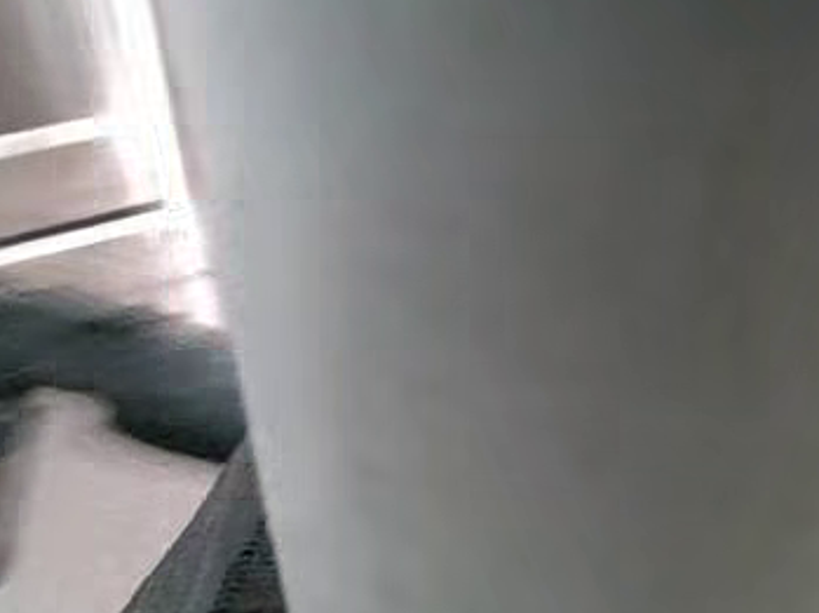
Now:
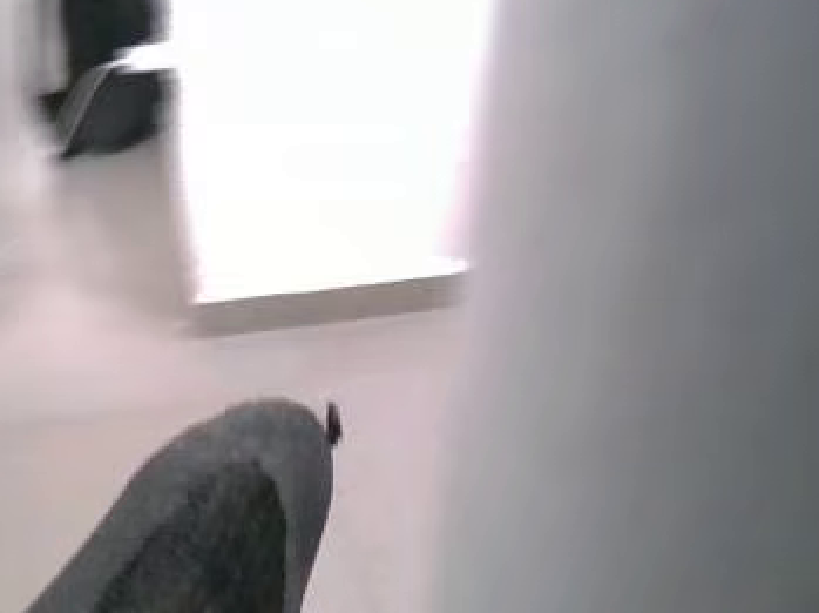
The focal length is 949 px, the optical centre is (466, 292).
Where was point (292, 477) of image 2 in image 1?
on the gripper
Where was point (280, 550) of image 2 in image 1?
on the gripper
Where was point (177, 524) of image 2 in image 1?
on the gripper
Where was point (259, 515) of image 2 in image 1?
on the gripper
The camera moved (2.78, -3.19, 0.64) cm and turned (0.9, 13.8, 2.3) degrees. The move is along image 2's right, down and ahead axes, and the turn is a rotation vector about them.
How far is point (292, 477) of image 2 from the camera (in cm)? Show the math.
In image 1: it moves with the camera, so can't triangulate
Depth by eye ≈ 8.7 cm
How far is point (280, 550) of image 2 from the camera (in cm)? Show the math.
In image 1: it moves with the camera, so can't triangulate
Depth by eye ≈ 8.4 cm
